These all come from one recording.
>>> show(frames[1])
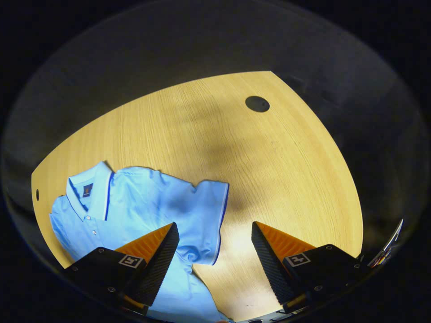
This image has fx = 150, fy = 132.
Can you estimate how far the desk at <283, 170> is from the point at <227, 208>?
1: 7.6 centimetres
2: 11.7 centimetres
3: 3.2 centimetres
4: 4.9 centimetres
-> 2
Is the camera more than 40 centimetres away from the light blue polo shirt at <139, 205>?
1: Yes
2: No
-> 2
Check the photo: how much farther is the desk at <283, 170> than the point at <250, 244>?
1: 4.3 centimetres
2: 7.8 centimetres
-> 1
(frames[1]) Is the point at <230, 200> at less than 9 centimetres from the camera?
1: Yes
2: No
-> 2
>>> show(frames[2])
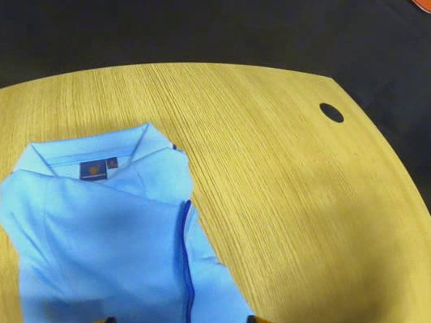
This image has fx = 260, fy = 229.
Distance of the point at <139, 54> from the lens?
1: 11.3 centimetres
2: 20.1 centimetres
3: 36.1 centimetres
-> 3
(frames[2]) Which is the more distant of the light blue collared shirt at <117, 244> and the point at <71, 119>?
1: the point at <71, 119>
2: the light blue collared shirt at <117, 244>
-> 1
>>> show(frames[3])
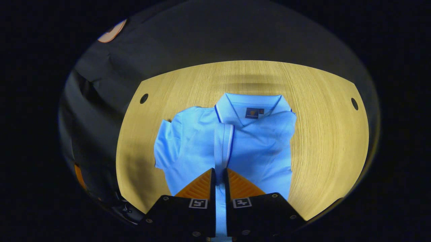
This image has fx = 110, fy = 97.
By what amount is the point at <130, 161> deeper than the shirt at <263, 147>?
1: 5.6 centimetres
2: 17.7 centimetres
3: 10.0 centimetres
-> 3
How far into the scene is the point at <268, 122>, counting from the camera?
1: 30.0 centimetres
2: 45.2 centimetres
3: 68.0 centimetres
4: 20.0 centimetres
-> 4
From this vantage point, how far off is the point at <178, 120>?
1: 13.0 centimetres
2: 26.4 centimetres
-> 2
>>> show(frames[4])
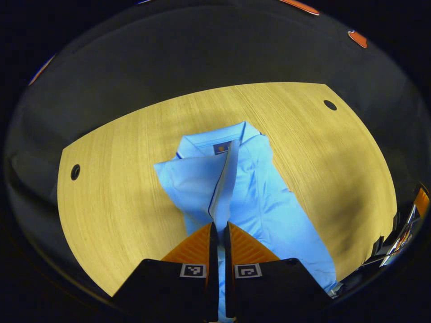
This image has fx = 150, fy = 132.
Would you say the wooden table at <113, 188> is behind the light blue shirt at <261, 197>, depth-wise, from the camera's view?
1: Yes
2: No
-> 1
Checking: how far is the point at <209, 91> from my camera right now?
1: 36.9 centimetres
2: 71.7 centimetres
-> 1
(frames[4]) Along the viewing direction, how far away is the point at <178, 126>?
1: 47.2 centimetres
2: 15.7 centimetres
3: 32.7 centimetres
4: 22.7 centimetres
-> 3
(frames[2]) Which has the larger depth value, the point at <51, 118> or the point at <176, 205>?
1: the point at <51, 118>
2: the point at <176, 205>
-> 1
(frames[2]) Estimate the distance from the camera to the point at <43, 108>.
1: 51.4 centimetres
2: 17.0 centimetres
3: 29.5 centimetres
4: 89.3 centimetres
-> 3
